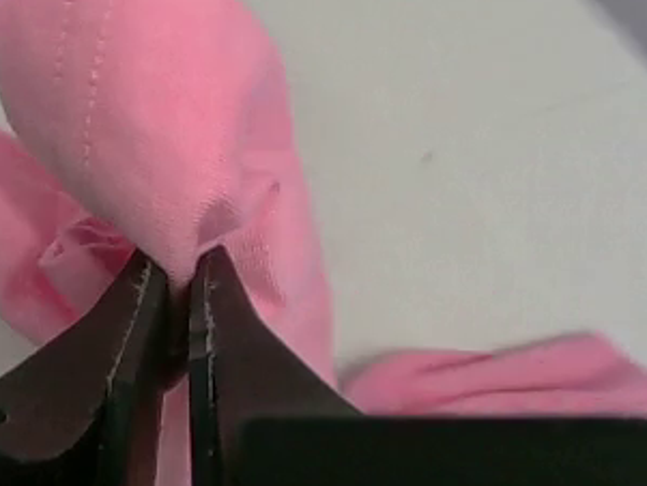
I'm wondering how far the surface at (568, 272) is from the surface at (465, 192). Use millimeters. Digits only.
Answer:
77
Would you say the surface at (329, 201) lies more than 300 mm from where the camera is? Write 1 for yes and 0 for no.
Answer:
1
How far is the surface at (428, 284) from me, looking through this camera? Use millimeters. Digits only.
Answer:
481
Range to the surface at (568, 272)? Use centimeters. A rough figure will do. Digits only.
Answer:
51
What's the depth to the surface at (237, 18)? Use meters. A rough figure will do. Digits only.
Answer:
0.13
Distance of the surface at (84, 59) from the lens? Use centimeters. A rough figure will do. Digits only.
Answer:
12
